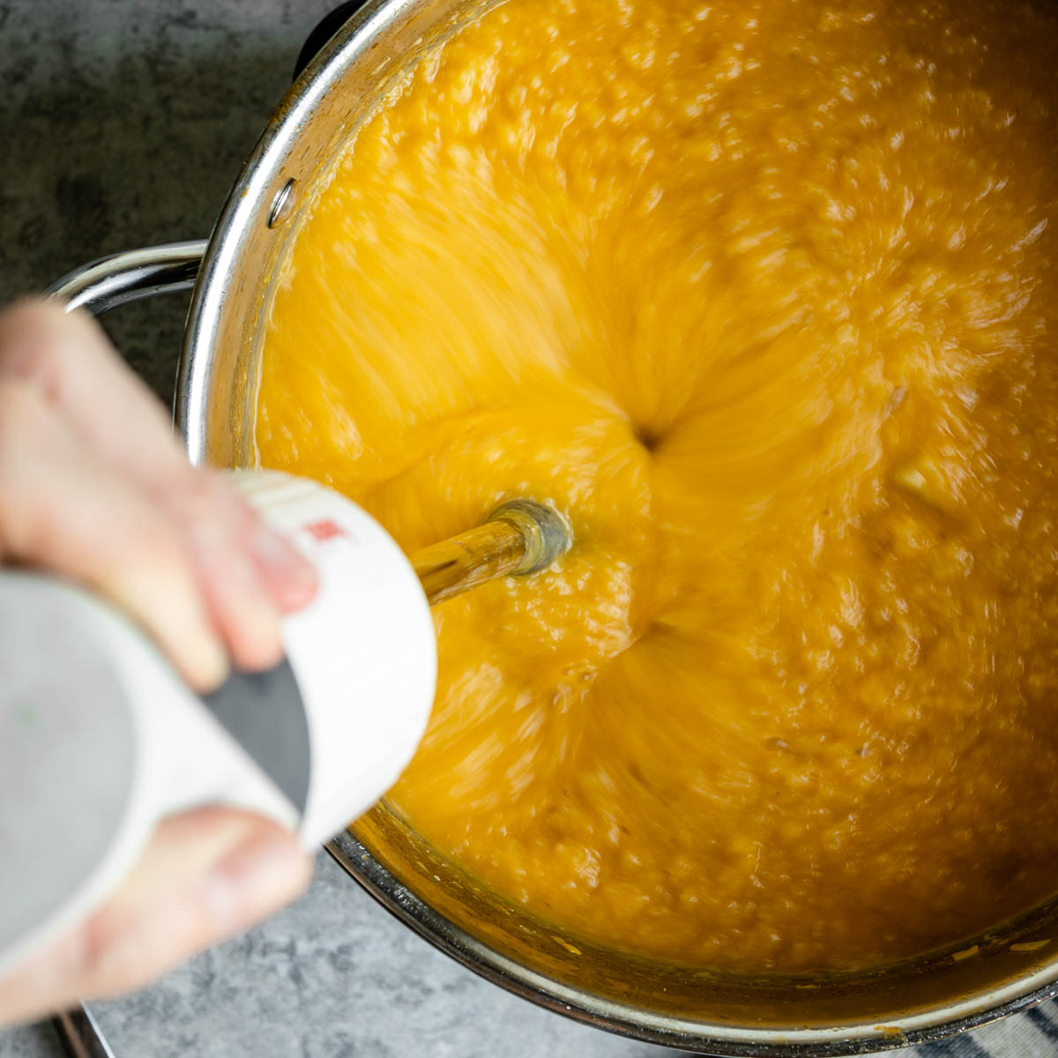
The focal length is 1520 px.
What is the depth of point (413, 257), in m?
0.53
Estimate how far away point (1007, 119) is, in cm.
50.2
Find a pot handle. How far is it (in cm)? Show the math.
Location: (130, 277)
Endpoints: (54, 296), (204, 254)
Apparent span = √((204 − 54)² + (296 − 254)²) = 156 px
True span ≈ 5.0 cm
Depth = focal length × true span / apparent span = 1520 × 5.0 / 156 = 48.7 cm
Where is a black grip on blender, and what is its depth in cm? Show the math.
Location: (269, 726)
Endpoints: (237, 671), (303, 814)
Apparent span = √((303 − 237)² + (814 − 671)²) = 157 px
True span ≈ 2.9 cm
Depth = focal length × true span / apparent span = 1520 × 2.9 / 157 = 28.1 cm
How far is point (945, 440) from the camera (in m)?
0.50
